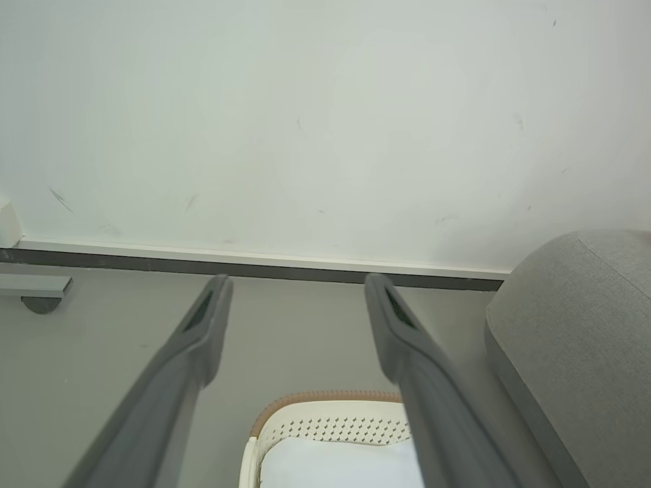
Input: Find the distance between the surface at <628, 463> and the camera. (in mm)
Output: Depth: 409mm.
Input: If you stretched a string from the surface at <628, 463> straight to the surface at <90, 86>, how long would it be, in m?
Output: Around 0.959m, point to point.
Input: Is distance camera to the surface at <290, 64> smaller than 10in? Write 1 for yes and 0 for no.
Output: 0
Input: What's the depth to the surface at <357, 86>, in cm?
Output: Depth: 61.0cm.
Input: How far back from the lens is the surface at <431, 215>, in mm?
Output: About 797mm from the camera.
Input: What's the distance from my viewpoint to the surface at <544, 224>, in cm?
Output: 86.2cm from the camera.
